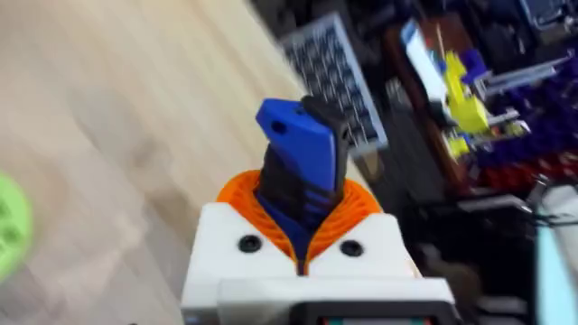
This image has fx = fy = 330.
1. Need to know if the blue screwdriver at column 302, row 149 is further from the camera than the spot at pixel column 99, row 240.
no
